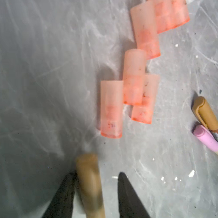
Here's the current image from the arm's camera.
- please estimate depth for the tan cap at (88, 170)
Reply in plain English.
- The camera is 3.4 inches from the tan cap at (88, 170).
- In the end effector frame, what up/down move lines me up with the tan cap at (88, 170)? Reply in plain English.
- 0.6 inches up in the wrist view.
